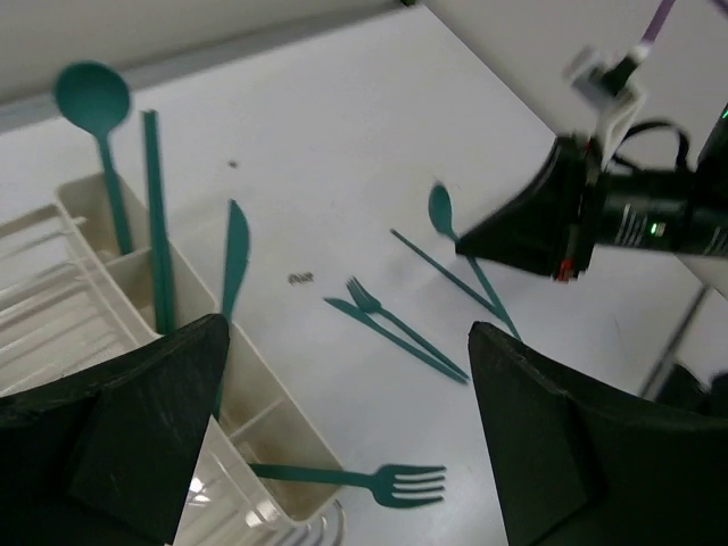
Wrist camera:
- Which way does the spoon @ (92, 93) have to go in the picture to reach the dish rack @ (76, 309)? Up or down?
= down
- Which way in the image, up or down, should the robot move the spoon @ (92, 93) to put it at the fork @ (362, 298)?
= down
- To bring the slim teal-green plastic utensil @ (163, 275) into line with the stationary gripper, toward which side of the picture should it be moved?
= right
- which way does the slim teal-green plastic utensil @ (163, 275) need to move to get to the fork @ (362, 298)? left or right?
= right
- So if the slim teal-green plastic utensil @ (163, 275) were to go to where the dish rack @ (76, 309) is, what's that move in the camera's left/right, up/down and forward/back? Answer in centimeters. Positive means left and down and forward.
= +13, +3, +10
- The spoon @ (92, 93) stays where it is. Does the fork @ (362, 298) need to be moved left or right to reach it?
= left
